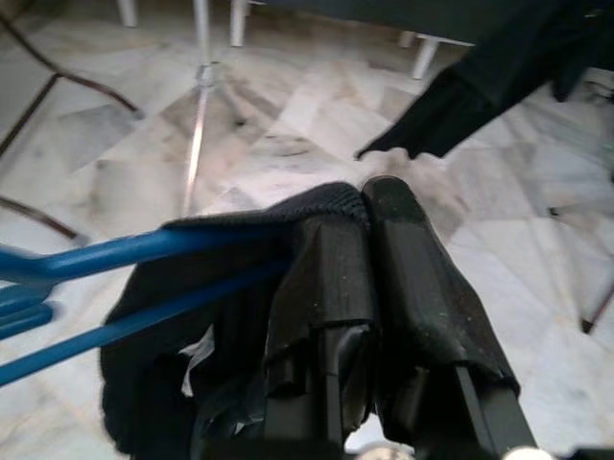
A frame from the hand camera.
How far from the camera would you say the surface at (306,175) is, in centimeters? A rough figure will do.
111 cm

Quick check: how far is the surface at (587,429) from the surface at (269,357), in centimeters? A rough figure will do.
106 cm

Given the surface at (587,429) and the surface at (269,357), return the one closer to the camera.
the surface at (269,357)

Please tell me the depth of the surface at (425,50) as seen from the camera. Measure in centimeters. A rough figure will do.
143 cm

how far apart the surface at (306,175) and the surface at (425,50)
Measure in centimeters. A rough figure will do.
73 cm

